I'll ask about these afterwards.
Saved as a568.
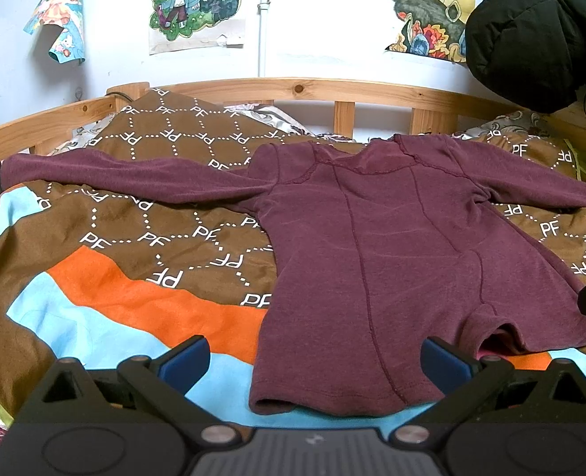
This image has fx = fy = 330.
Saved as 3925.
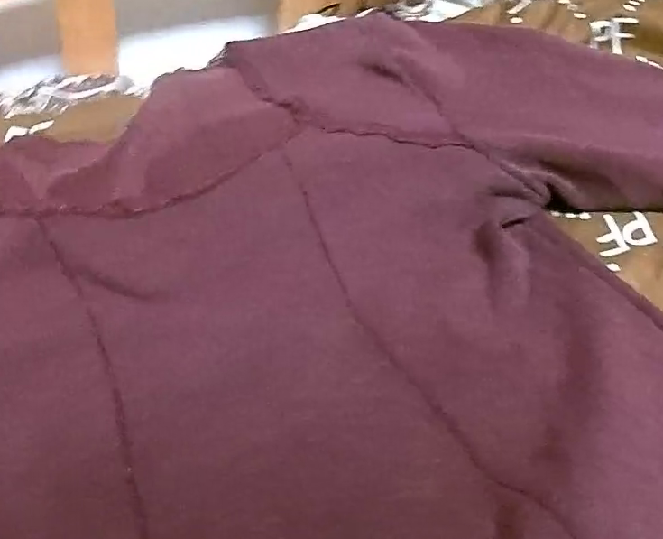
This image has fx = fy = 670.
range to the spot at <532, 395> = 10.0 inches.
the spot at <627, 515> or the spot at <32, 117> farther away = The spot at <32, 117>.
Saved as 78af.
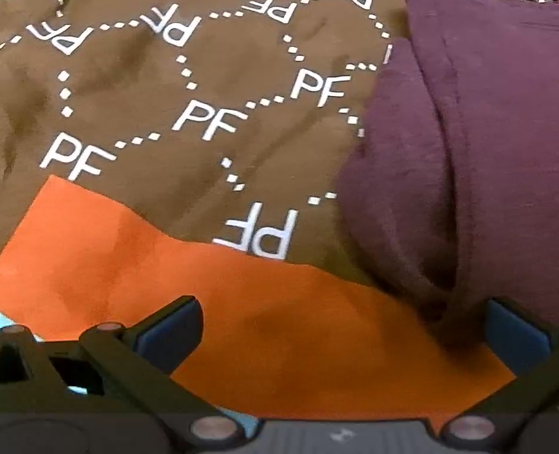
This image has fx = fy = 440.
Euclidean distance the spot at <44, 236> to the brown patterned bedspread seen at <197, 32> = 5.9 inches.
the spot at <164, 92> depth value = 8.7 inches.
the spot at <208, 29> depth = 9.6 inches.
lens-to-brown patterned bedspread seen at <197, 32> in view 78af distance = 9.5 inches.
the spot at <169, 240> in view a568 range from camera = 14.7 inches.
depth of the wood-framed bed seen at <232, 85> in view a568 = 27.3 inches.
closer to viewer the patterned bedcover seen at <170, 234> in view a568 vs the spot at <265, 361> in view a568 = The spot at <265, 361> in view a568.
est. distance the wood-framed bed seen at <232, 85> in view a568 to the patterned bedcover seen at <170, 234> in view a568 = 18.3 inches.
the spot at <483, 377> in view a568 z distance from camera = 2.9 inches.
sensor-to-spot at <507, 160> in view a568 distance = 18.9 inches.
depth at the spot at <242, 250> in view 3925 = 12.7 inches.
